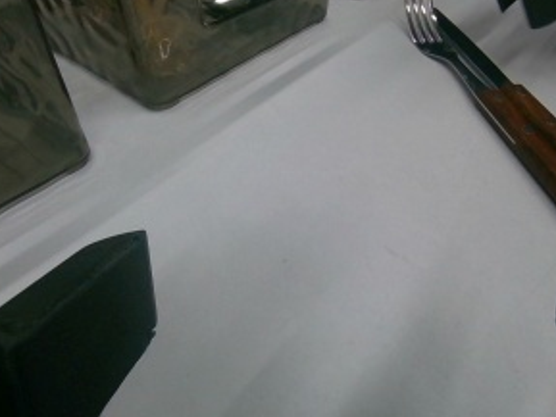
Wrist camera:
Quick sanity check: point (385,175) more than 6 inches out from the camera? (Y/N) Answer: Y
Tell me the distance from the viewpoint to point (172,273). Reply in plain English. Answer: Point (172,273) sits about 6.0 inches away.
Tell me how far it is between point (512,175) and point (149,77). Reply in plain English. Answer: Somewhere around 7.0 inches.
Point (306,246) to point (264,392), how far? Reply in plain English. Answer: I'd say 2.2 inches.
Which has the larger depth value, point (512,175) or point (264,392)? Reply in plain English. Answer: point (512,175)
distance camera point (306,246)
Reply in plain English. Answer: The depth is 6.4 inches.
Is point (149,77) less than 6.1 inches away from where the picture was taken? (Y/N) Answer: N
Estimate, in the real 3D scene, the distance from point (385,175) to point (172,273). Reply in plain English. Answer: Estimated: 4.0 inches.
